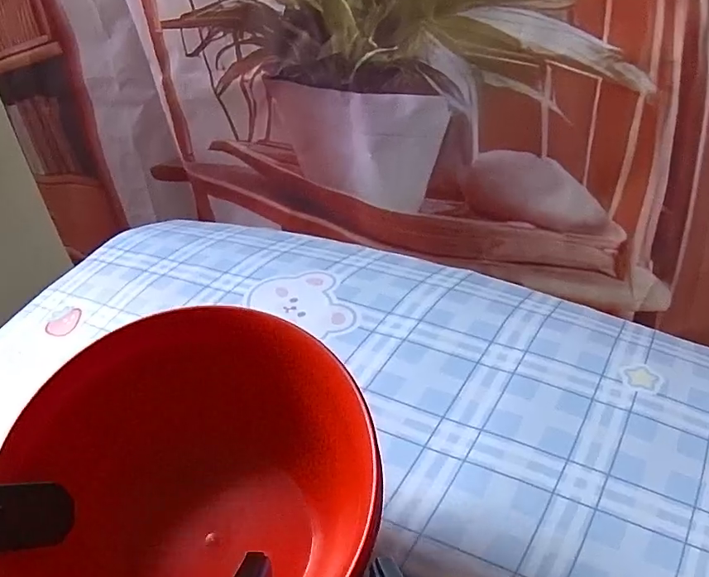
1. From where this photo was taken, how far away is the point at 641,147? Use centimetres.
32.2 cm
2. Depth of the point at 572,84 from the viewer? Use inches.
12.6 in
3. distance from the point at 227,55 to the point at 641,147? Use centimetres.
30.4 cm
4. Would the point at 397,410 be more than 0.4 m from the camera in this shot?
no
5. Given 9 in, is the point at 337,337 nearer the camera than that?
no
